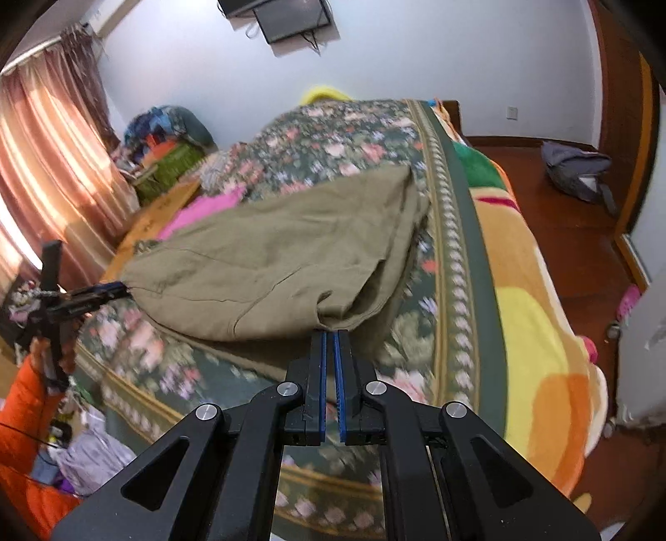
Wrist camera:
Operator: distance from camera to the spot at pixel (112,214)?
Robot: 135 cm
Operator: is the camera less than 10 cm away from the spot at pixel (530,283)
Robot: No
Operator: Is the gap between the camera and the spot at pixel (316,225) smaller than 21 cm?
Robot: No
